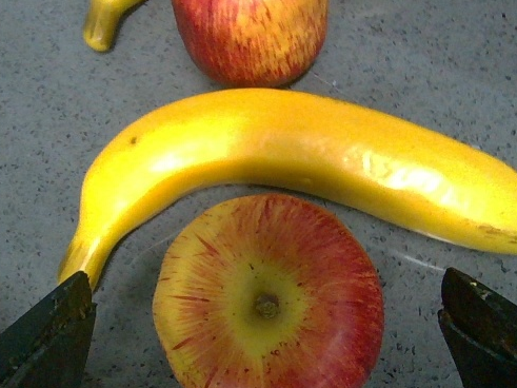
(1) If you stood facing the lens, would the banana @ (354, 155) be on your right compared to the apple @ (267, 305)?
Solution: no
(2) Scanning the photo from the right edge inward, does the apple show up later than the banana?
Solution: yes
(3) Trimming the image upward from its lower edge, which of the apple or the banana is the first to be trimmed off?
Solution: the apple
